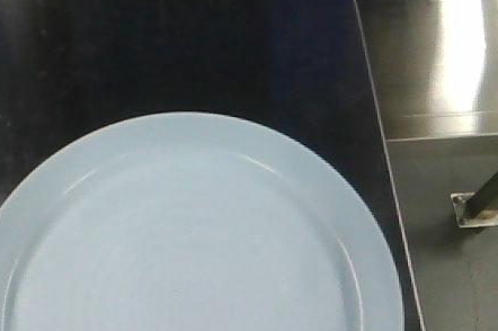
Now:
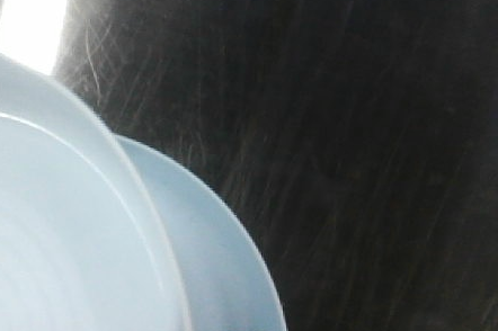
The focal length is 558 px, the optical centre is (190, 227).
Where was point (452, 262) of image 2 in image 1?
[54, 116]
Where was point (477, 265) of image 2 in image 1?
[71, 112]
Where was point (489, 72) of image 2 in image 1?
out of view
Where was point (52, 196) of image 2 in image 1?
out of view
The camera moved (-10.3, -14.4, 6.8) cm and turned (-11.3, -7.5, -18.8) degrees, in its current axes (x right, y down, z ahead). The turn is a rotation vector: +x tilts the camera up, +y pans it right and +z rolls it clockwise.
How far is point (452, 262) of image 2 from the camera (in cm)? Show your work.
Match in image 1: (54, 116)
Lens distortion: small
With the camera's turn undone = (54, 116) rotated by (11.3, 7.5, 18.8) degrees = (185, -28)
Parallax in y = -28 - 262 = -290 px
Pixels from centre = -28 - 227 = -255 px
Depth = (focal length × move down - pixels from centre × move ahead) / parallax = (558 × (-14.4) - (-255) × 6.8) / (-290) = (-8035.2 - (-1734)) / (-290) = -6301.2 / (-290) = 21.7 cm
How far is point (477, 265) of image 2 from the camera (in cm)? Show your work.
Match in image 1: (71, 112)
Lens distortion: small
With the camera's turn undone = (71, 112) rotated by (11.3, 7.5, 18.8) degrees = (203, -27)
Parallax in y = -27 - 265 = -292 px
Pixels from centre = -27 - 227 = -254 px
Depth = (focal length × move down - pixels from centre × move ahead) / parallax = (558 × (-14.4) - (-254) × 6.8) / (-292) = (-8035.2 - (-1727.2)) / (-292) = -6308 / (-292) = 21.6 cm
